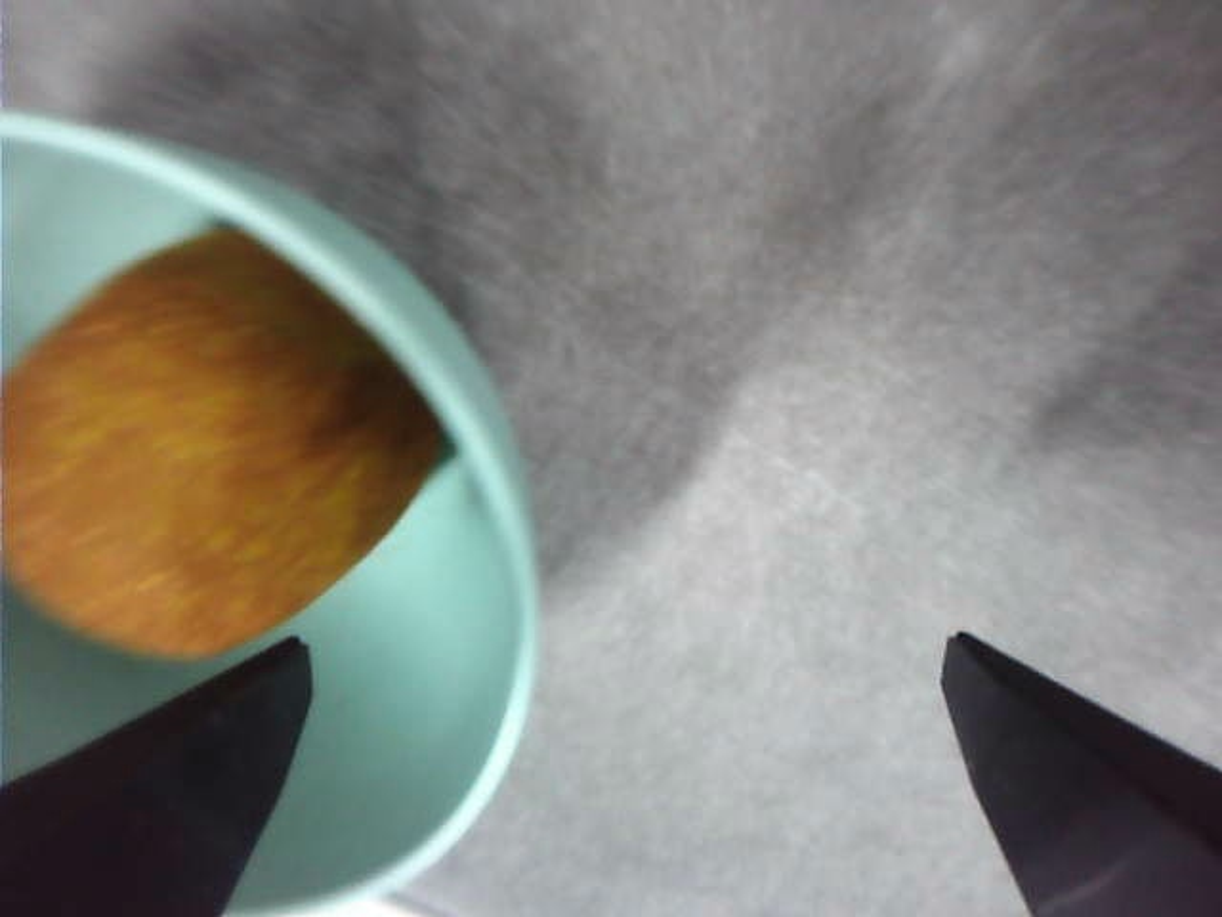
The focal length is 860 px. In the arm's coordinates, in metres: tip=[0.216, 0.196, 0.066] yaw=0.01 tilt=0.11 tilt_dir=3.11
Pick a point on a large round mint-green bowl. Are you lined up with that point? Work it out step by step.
Large round mint-green bowl: pixel (422, 639)
Going straight down, the gripper lands at: (656, 527)
Offset right in the image ≈ -0.041 m
Offset up in the image ≈ -0.018 m
Image right, in the arm's axes = (cos(yaw), sin(yaw)) = (cos(0.01), sin(0.01)) = (1.000, 0.010)
Image up, in the arm's axes = (-sin(yaw), cos(yaw)) = (-0.010, 1.000)
Move = offset right * image right + offset up * image up = -0.041 * (1.000, 0.010) + (-0.018) * (-0.010, 1.000) = (-0.041, -0.018) m
Goal = tip + move = (0.216, 0.196) + (-0.041, -0.018) = (0.175, 0.178) m
Distance to move = sqrt((-0.041)^2 + (-0.018)^2) = 0.045 m
Lined up (within 0.02 m)? 0.045 >= 0.02, so no
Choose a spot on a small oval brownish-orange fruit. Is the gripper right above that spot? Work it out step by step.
Small oval brownish-orange fruit: pixel (214, 440)
Going straight down, the gripper lands at: (656, 527)
Offset right in the image ≈ -0.056 m
Offset up in the image ≈ 0.033 m
Image right, in the arm's axes = (cos(yaw), sin(yaw)) = (cos(0.01), sin(0.01)) = (1.000, 0.010)
Image up, in the arm's axes = (-sin(yaw), cos(yaw)) = (-0.010, 1.000)
Move = offset right * image right + offset up * image up = -0.056 * (1.000, 0.010) + 0.033 * (-0.010, 1.000) = (-0.056, 0.032) m
Goal = tip + move = (0.216, 0.196) + (-0.056, 0.032) = (0.160, 0.228) m
Distance to move = sqrt((-0.056)^2 + 0.032^2) = 0.064 m
Lined up (within 0.02 m)? 0.064 >= 0.02, so no
